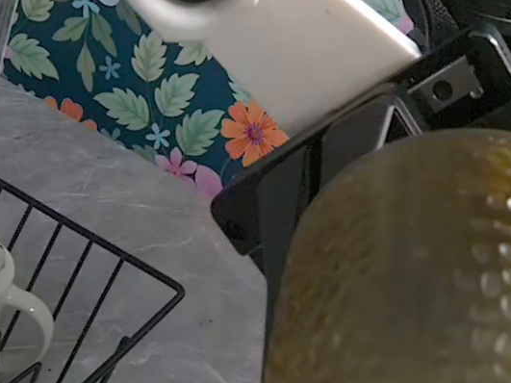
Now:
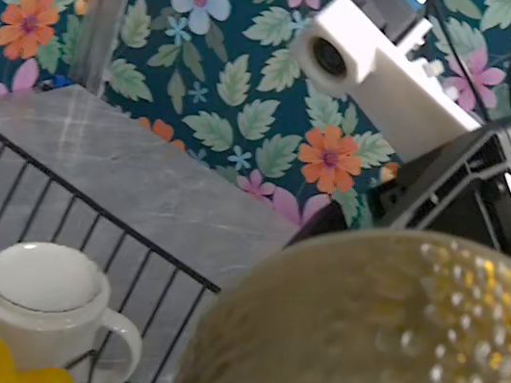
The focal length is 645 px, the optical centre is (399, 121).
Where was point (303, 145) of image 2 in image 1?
[226, 120]
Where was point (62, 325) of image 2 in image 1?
out of view
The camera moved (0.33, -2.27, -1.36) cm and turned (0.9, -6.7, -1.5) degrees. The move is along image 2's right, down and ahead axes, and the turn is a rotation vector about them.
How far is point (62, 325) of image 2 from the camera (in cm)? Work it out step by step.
Same point in image 1: out of view, so can't triangulate
Depth by eye ≈ 40.0 cm
